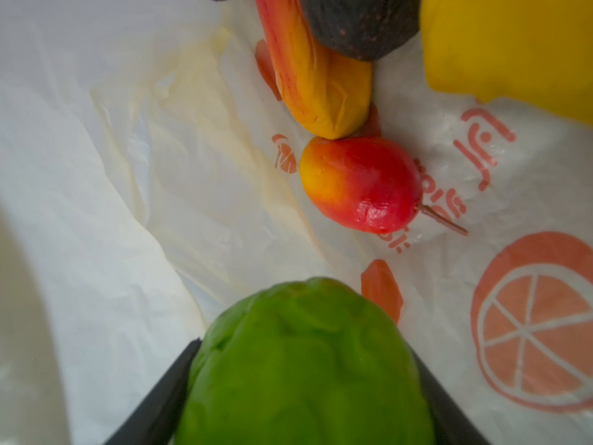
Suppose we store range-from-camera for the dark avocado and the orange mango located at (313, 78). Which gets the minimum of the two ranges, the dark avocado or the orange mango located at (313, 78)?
the dark avocado
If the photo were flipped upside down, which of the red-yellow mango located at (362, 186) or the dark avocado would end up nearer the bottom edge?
the dark avocado
